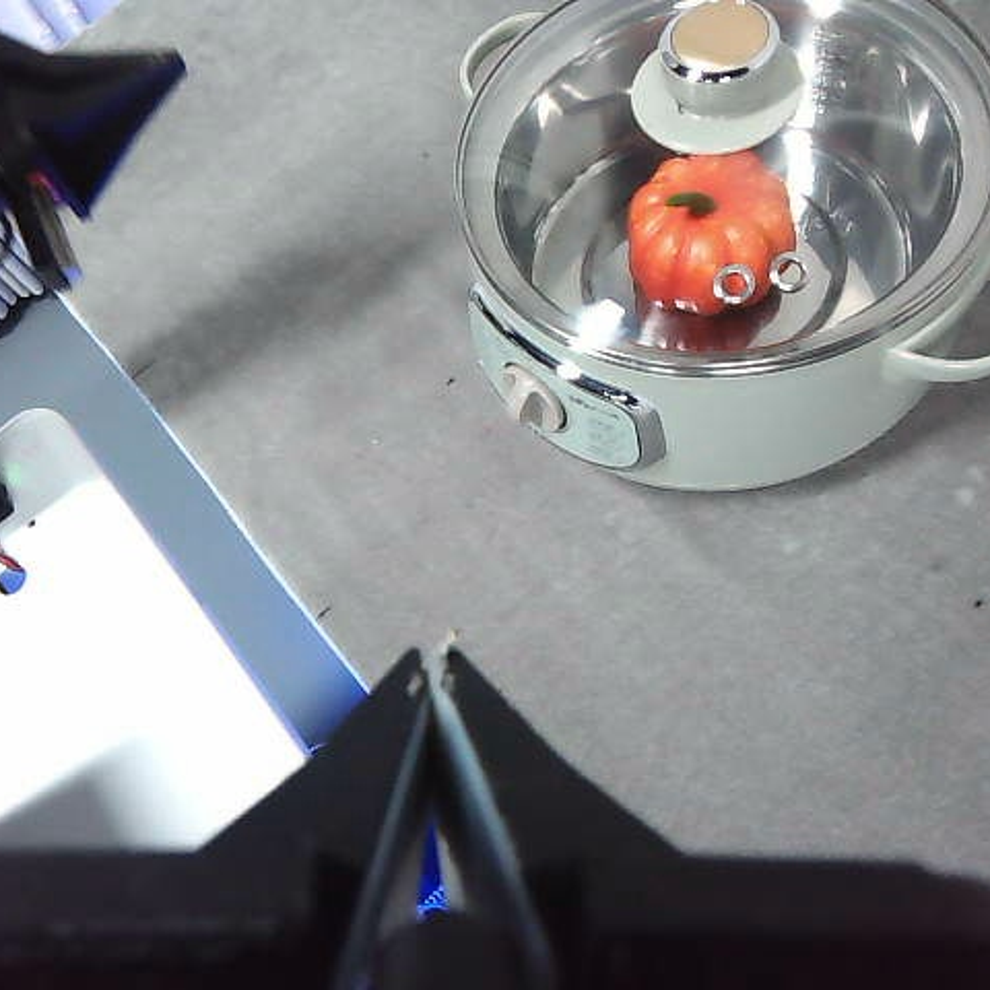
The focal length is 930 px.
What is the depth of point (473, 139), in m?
0.464
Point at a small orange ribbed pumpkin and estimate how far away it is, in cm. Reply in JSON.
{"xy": [704, 232], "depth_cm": 43.7}
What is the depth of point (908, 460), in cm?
48.0
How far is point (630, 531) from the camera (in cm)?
49.9
